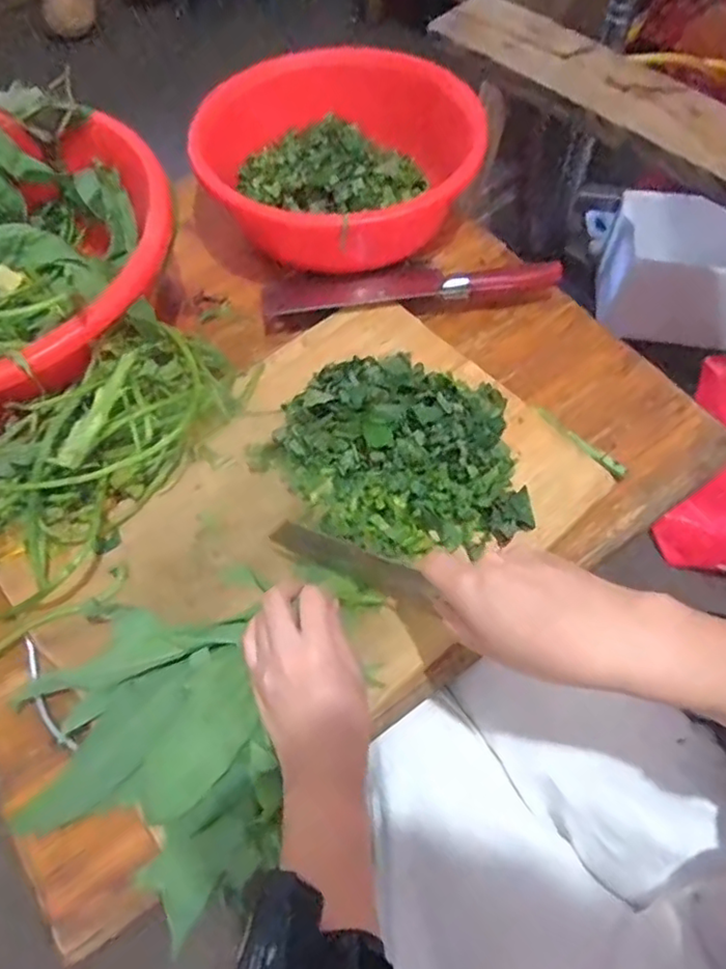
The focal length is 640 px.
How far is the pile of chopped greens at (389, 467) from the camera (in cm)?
53.9
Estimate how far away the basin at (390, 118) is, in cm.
72.1
